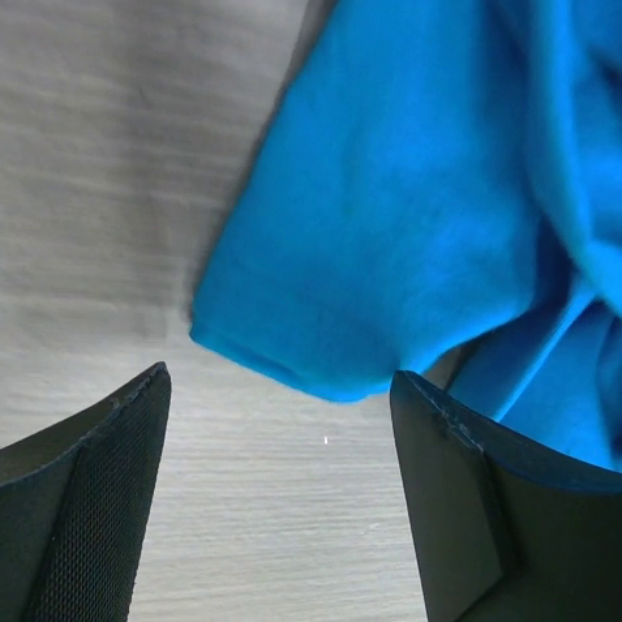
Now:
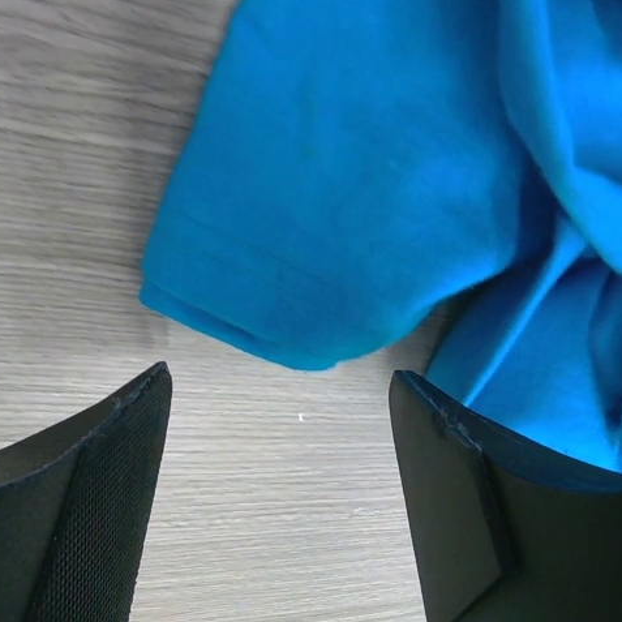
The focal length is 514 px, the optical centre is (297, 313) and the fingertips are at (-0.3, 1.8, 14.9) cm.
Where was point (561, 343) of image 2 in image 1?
[571, 379]
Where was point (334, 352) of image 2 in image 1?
[366, 387]
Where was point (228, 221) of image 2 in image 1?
[275, 269]
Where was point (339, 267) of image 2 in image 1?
[373, 311]
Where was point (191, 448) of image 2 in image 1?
[223, 468]
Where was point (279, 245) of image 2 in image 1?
[319, 291]
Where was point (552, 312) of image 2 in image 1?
[564, 352]
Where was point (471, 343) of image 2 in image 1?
[488, 376]
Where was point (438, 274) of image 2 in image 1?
[463, 317]
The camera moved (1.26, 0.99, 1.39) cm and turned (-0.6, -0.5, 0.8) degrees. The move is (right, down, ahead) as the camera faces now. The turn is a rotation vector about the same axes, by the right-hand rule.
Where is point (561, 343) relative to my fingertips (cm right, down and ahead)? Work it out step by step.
In image 1: (571, 379)
Lens distortion: small
With the camera's turn undone = (571, 379) rotated by (0.6, 0.5, -0.8) degrees = (577, 370)
Shift in y = 370 - 343 = 27 px
Pixels from centre = 370 - 313 = 57 px
Depth = (focal length × move down - pixels from centre × move ahead) / shift = (514 × 0.99 - 57 × 1.39) / 27 = (508.86 - 79.23) / 27 = 429.63 / 27 = 15.9 cm
Right of the camera = (x - centre x) × depth / focal length = (561 - 297) × 15.9 / 514 = 8.2 cm
Down from the camera = (y - centre y) × depth / focal length = (343 - 313) × 15.9 / 514 = 0.9 cm
From the fingertips = (right, down, depth) - fingertips = (8.2, 0.9, 15.9) - (-0.3, 1.8, 14.9) = (8.5, -0.9, 1.0) cm
Between the fingers? no
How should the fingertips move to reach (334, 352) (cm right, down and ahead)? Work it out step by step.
In image 1: (366, 387)
Lens distortion: small
With the camera's turn undone = (366, 387) rotated by (0.6, 0.5, -0.8) degrees = (371, 381)
Shift in x = 371 - 334 = 37 px
Pixels from centre = 371 - 297 = 74 px
Depth = (focal length × move right - pixels from centre × move ahead) / shift = (514 × 1.26 - 74 × 1.39) / 37 = (647.64 - 102.86) / 37 = 544.78 / 37 = 14.7 cm
Right of the camera = (x - centre x) × depth / focal length = (334 - 297) × 14.7 / 514 = 1.1 cm
Down from the camera = (y - centre y) × depth / focal length = (352 - 313) × 14.7 / 514 = 1.1 cm
From the fingertips = (right, down, depth) - fingertips = (1.1, 1.1, 14.7) - (-0.3, 1.8, 14.9) = (1.4, -0.7, -0.2) cm
Between the fingers? yes
